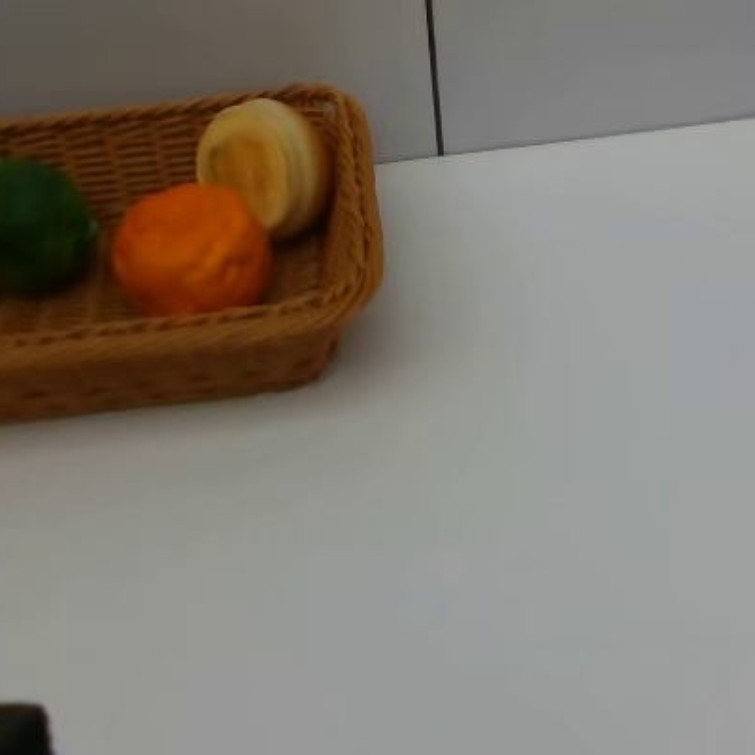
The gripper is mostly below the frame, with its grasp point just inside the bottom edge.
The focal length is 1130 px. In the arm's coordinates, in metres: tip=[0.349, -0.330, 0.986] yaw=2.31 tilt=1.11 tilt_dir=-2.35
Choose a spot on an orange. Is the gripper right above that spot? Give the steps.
Orange: pixel (191, 246)
Where the gripper would land: below the picture
Error right in the picture ≈ -0.134 m
Error up in the picture ≈ 0.367 m
Picture right, in the arm's axes = (cos(yaw), sin(yaw)) = (cos(2.31), sin(2.31)) = (-0.674, 0.739)
Picture up, in the arm's axes = (-sin(yaw), cos(yaw)) = (-0.739, -0.674)
Move = error right × picture right + error up × picture up = -0.134 × (-0.674, 0.739) + 0.367 × (-0.739, -0.674) = (-0.181, -0.346) m
New position = tip + move = (0.349, -0.330) + (-0.181, -0.346) = (0.168, -0.676) m
Distance to move = √((-0.181)² + (-0.346)²) = 0.390 m
Lined up (within 0.02 m)? 0.390 ≥ 0.02, so no
